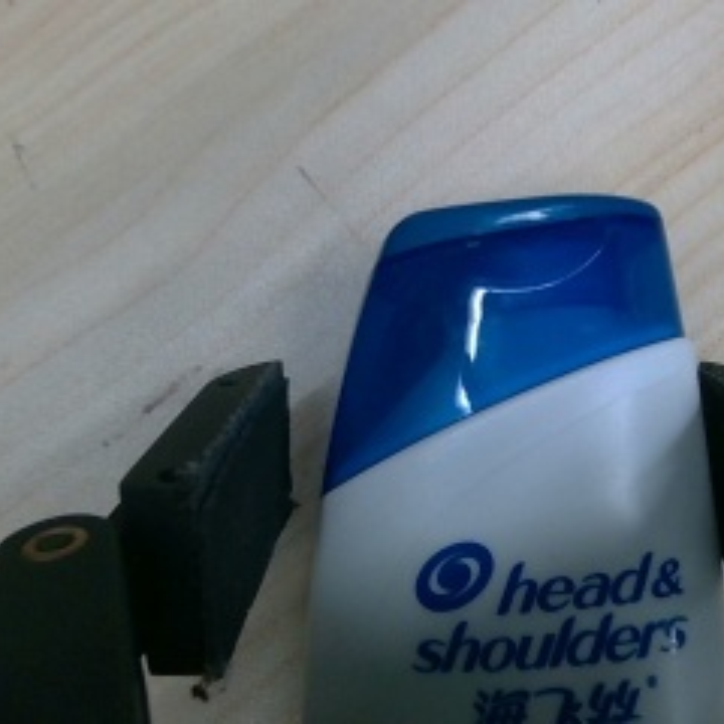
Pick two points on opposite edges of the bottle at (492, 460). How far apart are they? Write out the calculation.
Physical span ≈ 4.7 cm
Opposite edges: (327, 460), (707, 460)
Span in pixels = 707 − 327 = 380 px
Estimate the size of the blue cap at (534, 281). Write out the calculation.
Physical span ≈ 4.6 cm
Opposite edges: (349, 363), (658, 227)
Span in pixels = √((658 − 349)² + (363 − 227)²) = 338 px
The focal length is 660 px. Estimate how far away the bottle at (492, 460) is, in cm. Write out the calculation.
Depth = focal length × physical span / span in pixels = 660 × 4.7 / 380 = 8.2 cm
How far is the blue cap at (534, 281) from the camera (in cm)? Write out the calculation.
Depth = focal length × physical span / span in pixels = 660 × 4.6 / 338 = 9.0 cm
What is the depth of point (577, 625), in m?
0.076
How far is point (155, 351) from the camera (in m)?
0.114
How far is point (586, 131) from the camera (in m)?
0.122
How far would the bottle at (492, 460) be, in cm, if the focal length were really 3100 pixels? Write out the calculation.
Depth = focal length × physical span / span in pixels = 3100 × 4.7 / 380 = 38.3 cm
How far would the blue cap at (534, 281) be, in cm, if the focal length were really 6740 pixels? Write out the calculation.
Depth = focal length × physical span / span in pixels = 6740 × 4.6 / 338 = 91.7 cm
